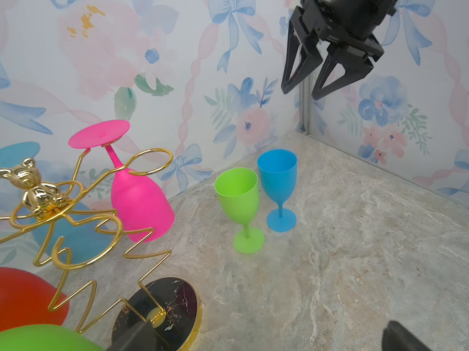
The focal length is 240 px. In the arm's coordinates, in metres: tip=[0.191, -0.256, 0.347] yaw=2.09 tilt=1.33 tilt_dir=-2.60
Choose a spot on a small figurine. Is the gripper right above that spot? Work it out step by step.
Small figurine: at (44, 197)
Spot straight below the gripper: below the picture
Gap right in the picture ≈ -0.224 m
Gap up in the picture ≈ 0.146 m
Picture right, in the arm's axes = (cos(yaw), sin(yaw)) = (cos(2.09), sin(2.09)) = (-0.496, 0.868)
Picture up, in the arm's axes = (-sin(yaw), cos(yaw)) = (-0.868, -0.496)
Move = gap right × picture right + gap up × picture up = -0.224 × (-0.496, 0.868) + 0.146 × (-0.868, -0.496) = (-0.016, -0.267) m
Goal = tip + move = (0.191, -0.256) + (-0.016, -0.267) = (0.175, -0.523) m
Distance to move = √((-0.016)² + (-0.267)²) = 0.267 m
Lined up (within 0.02 m)? 0.267 ≥ 0.02, so no
